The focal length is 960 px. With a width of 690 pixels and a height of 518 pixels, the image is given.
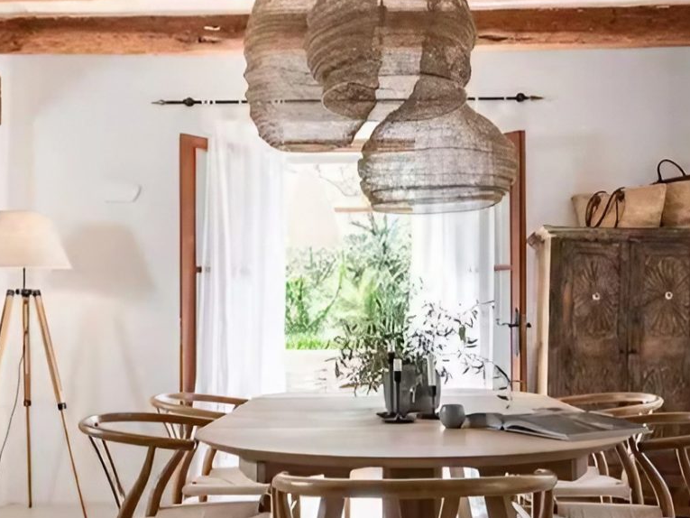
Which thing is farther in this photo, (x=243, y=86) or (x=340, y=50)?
(x=243, y=86)

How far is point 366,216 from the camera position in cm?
896

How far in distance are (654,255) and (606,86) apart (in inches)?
49.3

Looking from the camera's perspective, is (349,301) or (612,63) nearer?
(612,63)

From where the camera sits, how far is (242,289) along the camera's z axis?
5.51 meters

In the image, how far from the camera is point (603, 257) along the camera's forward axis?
4.81m

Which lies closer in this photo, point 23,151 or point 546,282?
point 546,282

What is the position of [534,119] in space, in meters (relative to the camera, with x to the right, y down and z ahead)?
(1.10, -0.80, 5.62)

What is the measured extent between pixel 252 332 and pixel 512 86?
207 centimetres

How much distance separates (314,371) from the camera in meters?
8.52

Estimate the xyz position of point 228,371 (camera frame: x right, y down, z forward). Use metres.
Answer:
(-0.66, 0.64, 5.44)

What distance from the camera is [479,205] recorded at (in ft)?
9.84

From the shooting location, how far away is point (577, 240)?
15.8 ft

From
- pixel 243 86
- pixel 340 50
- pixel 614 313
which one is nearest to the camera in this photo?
pixel 340 50

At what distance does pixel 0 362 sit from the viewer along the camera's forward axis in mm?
5281

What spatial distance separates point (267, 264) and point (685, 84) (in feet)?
8.61

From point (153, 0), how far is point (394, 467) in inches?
133

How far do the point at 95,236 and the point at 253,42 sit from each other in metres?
3.20

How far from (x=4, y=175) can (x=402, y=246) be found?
152 inches

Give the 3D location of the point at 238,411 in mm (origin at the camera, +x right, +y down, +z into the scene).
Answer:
(-344, 494, 3110)

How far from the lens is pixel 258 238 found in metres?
5.55

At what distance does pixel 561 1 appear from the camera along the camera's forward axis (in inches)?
190

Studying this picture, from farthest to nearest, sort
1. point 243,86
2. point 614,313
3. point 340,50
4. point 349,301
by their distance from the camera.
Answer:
point 349,301
point 243,86
point 614,313
point 340,50
